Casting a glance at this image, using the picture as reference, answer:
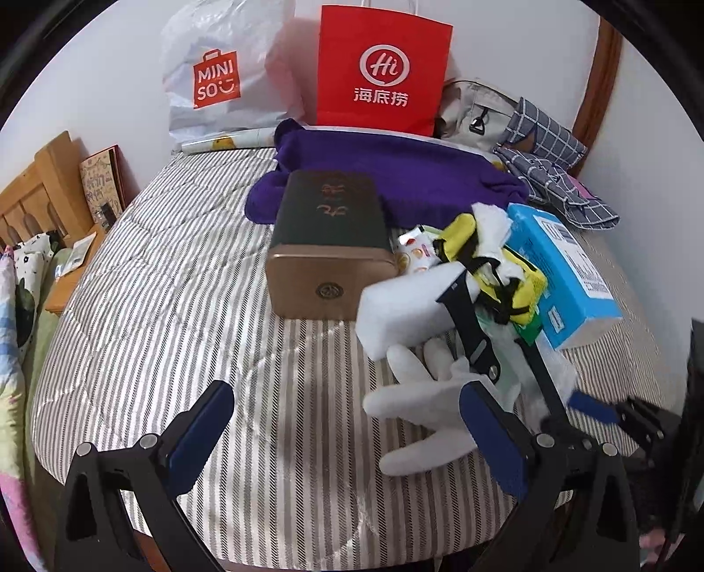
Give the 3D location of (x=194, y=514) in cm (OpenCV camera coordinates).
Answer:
(-9.5, 12.9, 10.9)

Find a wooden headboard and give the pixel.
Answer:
[40, 194]

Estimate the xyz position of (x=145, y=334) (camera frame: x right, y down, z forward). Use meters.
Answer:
(-0.167, 0.023, 0.177)

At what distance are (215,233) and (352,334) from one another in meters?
0.180

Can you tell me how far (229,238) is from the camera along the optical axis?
25.0 cm

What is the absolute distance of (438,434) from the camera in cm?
14.2

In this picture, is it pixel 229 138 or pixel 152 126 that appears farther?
pixel 152 126

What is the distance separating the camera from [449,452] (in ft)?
0.447

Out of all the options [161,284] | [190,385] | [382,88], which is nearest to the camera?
[190,385]

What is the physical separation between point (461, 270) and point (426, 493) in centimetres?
14.4

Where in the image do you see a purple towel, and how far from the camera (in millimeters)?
(396, 176), 346 millimeters

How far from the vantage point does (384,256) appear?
158 millimetres

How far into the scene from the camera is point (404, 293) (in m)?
0.155

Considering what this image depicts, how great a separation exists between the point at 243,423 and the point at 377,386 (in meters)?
0.092

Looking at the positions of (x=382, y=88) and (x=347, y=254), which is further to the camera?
(x=382, y=88)

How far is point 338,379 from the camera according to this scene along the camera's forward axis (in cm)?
17.6

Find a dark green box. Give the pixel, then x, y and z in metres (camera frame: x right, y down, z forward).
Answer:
(330, 229), at (-0.011, -0.048, 0.167)

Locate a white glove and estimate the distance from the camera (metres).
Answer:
(423, 409), 0.137 metres

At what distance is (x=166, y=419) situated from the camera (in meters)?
0.143

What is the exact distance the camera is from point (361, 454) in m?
0.148

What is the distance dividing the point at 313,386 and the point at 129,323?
0.174 meters
